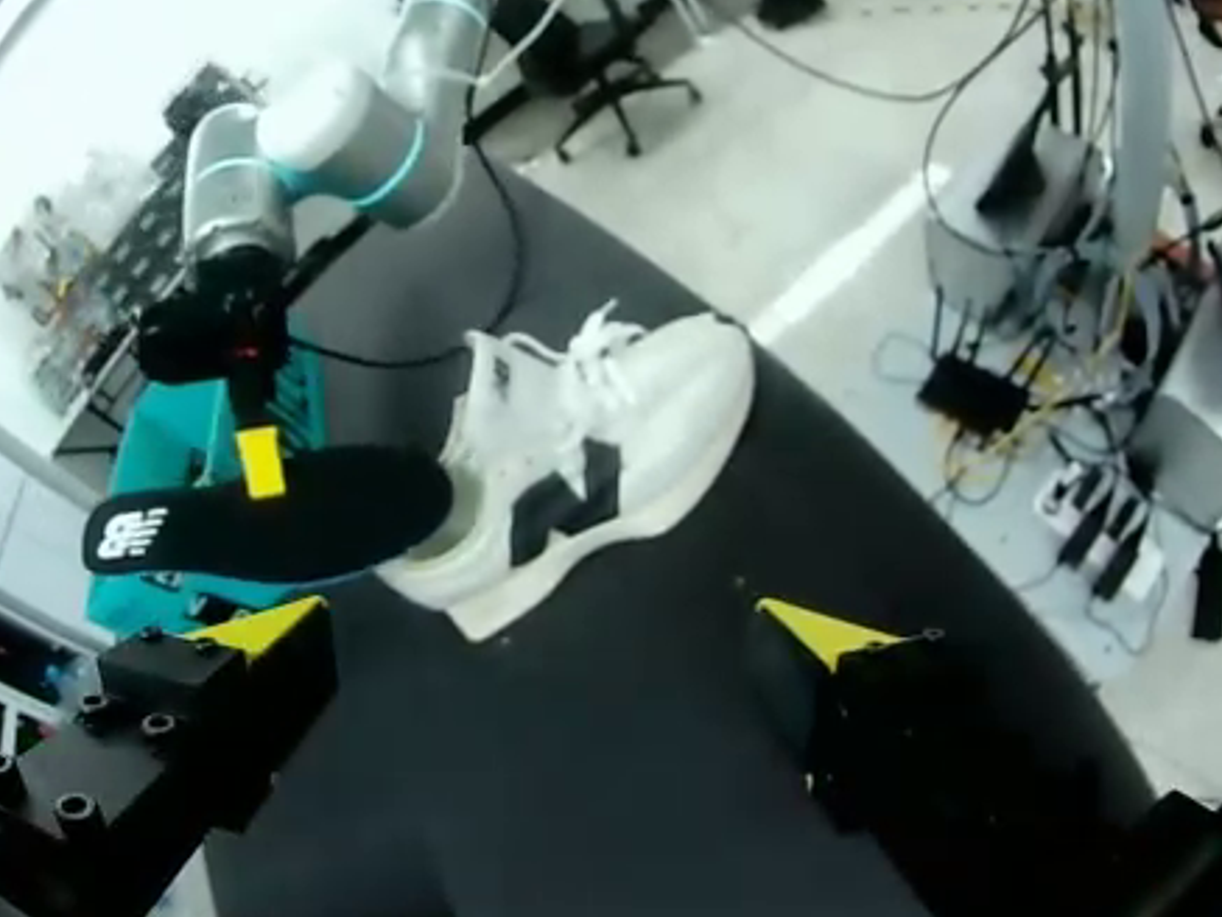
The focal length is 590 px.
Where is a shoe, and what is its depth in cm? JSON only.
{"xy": [588, 445], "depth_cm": 35.3}
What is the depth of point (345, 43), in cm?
260.3
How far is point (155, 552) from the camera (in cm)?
29.1
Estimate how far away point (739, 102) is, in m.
2.053
